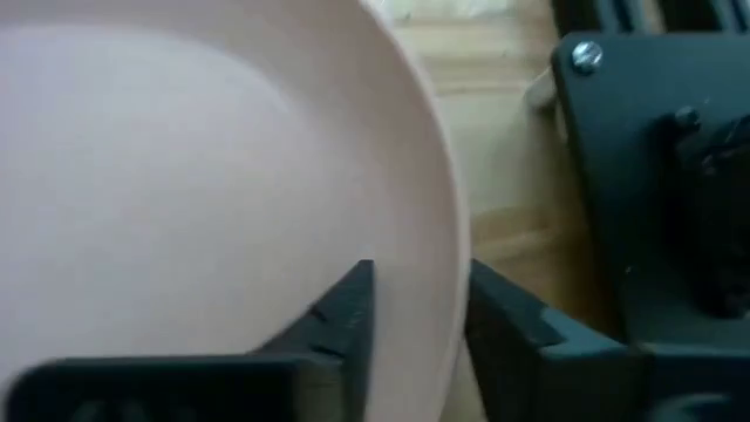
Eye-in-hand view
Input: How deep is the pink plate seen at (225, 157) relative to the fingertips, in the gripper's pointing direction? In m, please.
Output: approx. 0.022 meters
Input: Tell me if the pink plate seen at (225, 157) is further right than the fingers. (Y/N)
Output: N
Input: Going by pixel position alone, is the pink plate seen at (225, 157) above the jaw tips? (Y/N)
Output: Y
